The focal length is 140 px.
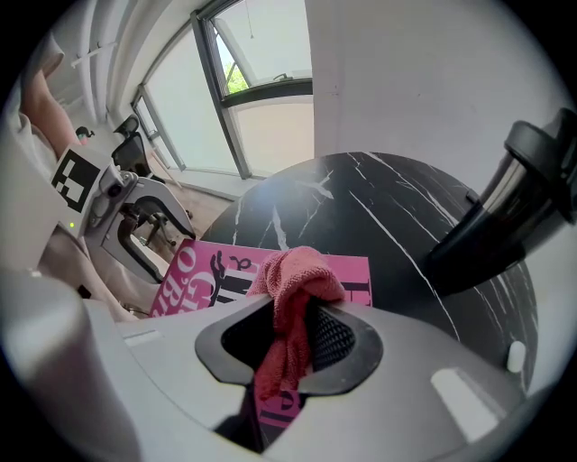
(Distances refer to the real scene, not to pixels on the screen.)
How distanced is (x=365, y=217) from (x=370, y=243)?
4.5 centimetres

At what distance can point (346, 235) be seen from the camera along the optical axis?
18.0 cm

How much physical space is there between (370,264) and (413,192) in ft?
0.664

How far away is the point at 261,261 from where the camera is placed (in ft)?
0.458

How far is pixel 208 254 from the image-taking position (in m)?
0.151

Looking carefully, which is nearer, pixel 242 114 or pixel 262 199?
pixel 262 199

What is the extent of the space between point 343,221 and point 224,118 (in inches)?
55.57

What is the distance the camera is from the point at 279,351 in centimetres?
8.4

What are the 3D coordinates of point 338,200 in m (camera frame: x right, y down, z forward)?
(0.082, -0.048, 0.222)

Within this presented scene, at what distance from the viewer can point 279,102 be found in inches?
31.41

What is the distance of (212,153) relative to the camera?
1.601 m

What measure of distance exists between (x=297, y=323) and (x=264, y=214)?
6.68 inches

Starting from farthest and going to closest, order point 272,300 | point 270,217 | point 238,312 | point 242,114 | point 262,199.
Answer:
point 242,114 > point 262,199 > point 270,217 > point 272,300 > point 238,312

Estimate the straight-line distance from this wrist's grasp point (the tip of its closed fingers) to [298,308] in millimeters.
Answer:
20

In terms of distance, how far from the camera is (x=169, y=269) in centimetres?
14.4

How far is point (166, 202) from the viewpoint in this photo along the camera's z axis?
0.461ft

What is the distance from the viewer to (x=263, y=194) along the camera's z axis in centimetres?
25.7

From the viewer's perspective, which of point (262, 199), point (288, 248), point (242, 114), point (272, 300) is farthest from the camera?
point (242, 114)

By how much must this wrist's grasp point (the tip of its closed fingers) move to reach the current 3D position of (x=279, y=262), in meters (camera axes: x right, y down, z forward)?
(-0.001, -0.027, 0.001)

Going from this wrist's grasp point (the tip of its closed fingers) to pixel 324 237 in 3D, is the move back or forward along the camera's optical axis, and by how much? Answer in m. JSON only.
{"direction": "forward", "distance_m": 0.075}

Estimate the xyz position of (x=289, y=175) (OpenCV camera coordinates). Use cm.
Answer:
(-0.1, -11.8, 28.8)

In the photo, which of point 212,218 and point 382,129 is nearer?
point 382,129

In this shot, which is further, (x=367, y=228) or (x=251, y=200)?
(x=251, y=200)

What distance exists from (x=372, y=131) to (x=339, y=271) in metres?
0.625

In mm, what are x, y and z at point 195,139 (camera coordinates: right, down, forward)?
(-1361, -1283, 1511)

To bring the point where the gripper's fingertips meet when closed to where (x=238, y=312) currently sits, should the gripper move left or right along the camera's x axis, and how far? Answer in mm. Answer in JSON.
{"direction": "left", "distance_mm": 22}

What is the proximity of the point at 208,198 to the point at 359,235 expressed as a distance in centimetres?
189.5
